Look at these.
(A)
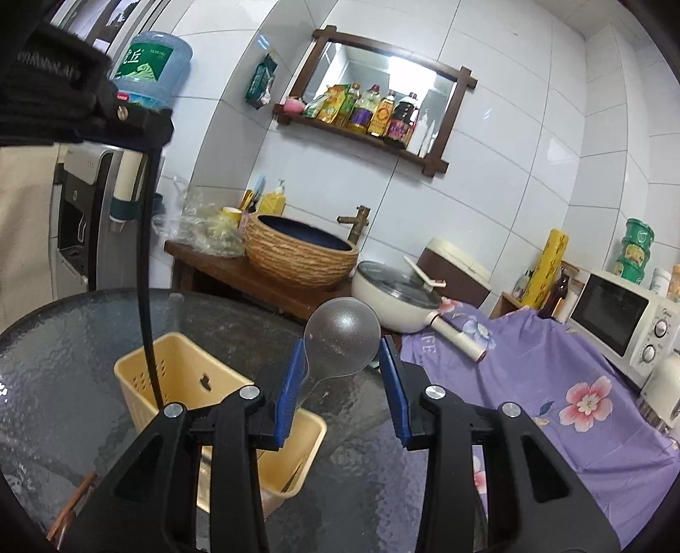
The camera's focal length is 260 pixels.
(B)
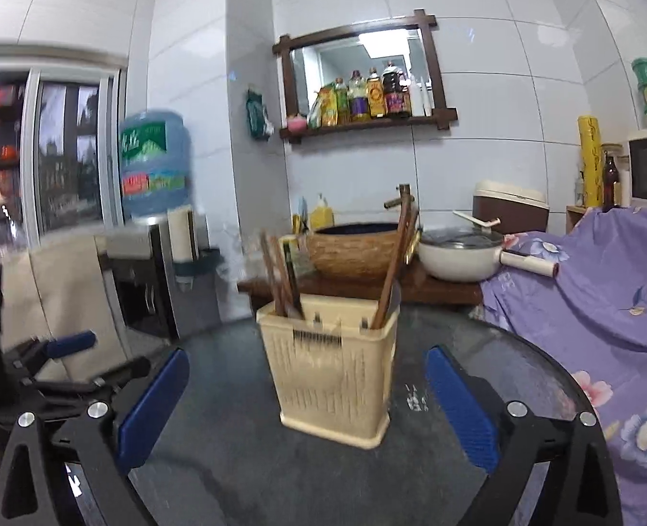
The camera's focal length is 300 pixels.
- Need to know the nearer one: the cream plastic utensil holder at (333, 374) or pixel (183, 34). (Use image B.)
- Between the cream plastic utensil holder at (333, 374) and pixel (183, 34), the one that comes first in depth is the cream plastic utensil holder at (333, 374).
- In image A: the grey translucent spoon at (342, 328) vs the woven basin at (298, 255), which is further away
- In terms of distance to the camera, between the grey translucent spoon at (342, 328) and the woven basin at (298, 255) the larger belongs to the woven basin.
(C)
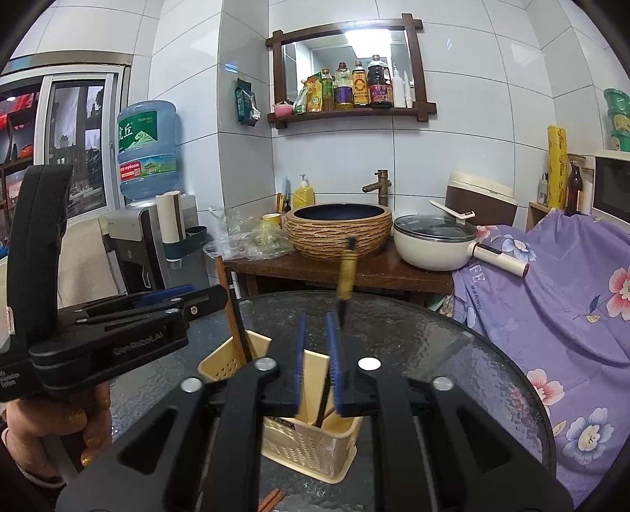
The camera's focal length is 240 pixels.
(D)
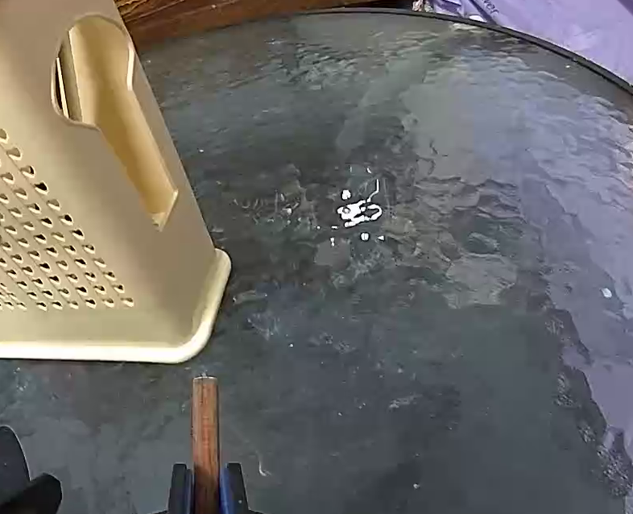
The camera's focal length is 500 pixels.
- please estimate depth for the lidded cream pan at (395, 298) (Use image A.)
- The distance between the lens and the lidded cream pan at (395, 298) is 66.5 cm.
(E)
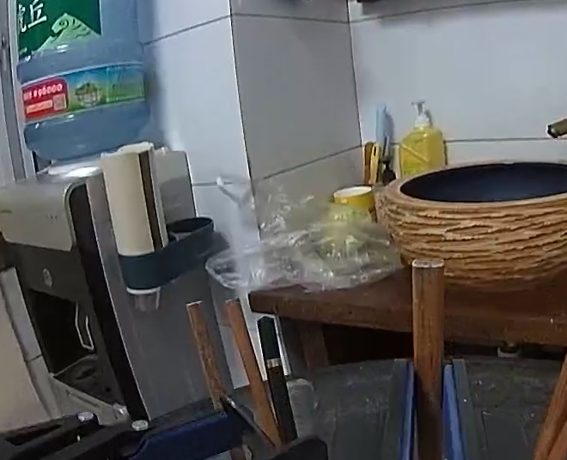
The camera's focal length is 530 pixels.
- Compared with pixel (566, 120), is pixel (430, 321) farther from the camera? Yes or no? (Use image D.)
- no
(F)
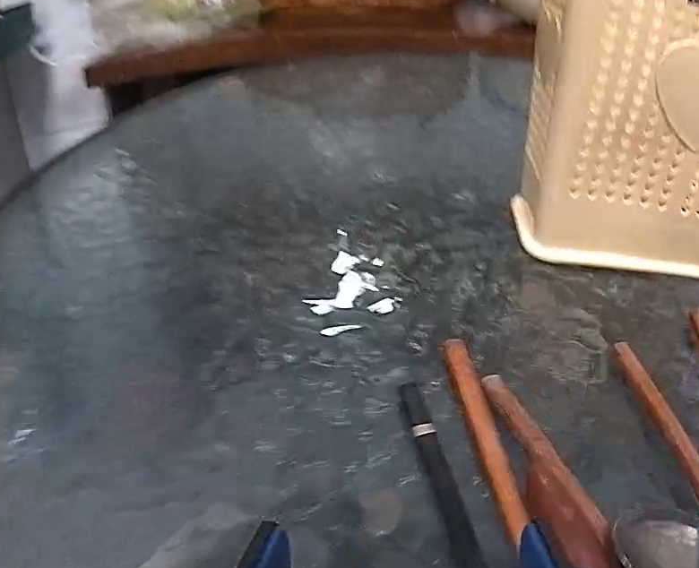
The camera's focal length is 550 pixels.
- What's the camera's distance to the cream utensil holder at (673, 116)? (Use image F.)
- The z-distance from the camera to the cream utensil holder at (673, 116) is 19.7 cm.
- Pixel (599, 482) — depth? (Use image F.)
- The scene depth at pixel (599, 482) is 15.8 cm.
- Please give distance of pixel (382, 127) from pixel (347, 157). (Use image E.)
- Measured point to point, pixel (382, 127) and pixel (347, 157) are 10.5 cm apart.
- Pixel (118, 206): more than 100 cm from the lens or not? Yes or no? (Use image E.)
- no
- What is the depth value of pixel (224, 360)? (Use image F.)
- The scene depth at pixel (224, 360) is 20.9 cm.
